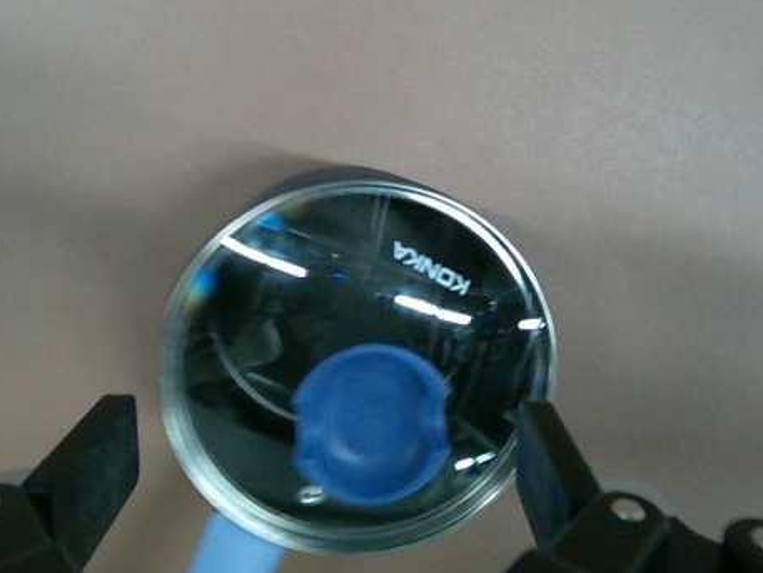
[request] Does nudging the blue handle on its left side, as the camera sees it, move it closer or farther, relative to the lid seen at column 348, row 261? Answer in JSON.
[reply] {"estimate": "closer"}
[request] If x were measured leftward from the right edge, which of the blue handle and the image centre would have the higher x, the object or the centre? Answer in JSON.
[reply] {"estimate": "the object"}
